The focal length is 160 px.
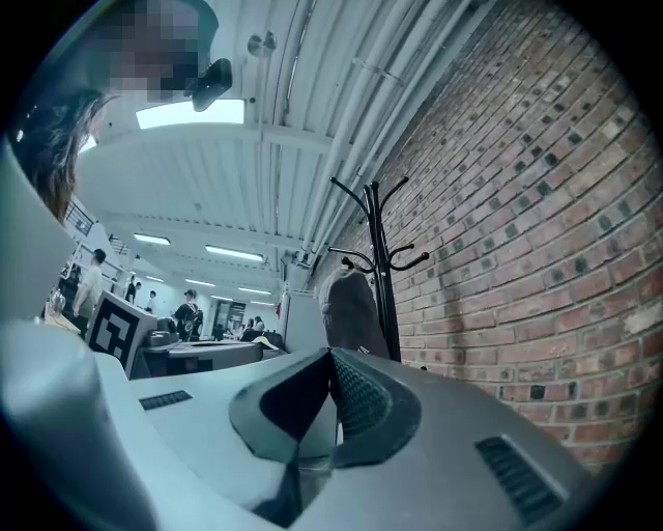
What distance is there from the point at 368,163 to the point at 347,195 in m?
0.419

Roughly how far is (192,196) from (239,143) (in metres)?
1.425

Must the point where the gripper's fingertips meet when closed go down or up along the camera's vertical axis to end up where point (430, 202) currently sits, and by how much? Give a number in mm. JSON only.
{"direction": "up", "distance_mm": 373}

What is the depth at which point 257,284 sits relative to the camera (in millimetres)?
3537

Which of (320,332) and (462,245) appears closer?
(462,245)

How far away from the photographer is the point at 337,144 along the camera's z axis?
109.9 centimetres

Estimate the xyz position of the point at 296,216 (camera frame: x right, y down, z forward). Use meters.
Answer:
(-0.570, -0.792, 2.439)

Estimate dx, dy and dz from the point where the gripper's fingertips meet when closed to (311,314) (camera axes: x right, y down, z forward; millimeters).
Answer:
(-176, 387, 1235)

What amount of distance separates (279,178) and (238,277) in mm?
2702

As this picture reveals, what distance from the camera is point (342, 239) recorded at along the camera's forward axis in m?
2.065

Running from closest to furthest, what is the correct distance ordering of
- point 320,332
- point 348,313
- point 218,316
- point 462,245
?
point 348,313 < point 462,245 < point 320,332 < point 218,316

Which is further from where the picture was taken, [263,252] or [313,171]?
[263,252]

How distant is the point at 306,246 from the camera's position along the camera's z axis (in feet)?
8.514

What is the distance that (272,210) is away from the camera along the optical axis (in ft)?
7.568

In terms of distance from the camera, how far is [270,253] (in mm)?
3309

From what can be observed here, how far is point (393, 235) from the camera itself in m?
0.979

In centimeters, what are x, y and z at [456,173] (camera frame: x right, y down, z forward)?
(56.5, -41.6, 54.0)

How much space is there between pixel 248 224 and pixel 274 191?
1015mm

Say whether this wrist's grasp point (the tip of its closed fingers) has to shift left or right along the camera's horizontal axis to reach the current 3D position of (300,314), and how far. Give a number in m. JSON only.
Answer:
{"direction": "left", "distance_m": 0.264}

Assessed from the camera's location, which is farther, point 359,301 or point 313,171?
point 313,171

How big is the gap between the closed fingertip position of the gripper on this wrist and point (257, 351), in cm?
12.9

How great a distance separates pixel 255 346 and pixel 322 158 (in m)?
1.903

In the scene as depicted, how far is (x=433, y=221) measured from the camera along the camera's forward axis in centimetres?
66.6

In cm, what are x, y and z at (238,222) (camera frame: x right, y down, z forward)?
(-170.8, -78.2, 257.2)

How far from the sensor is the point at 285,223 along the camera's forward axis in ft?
8.525

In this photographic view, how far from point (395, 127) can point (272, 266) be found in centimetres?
348.0

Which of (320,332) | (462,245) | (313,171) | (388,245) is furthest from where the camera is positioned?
(313,171)
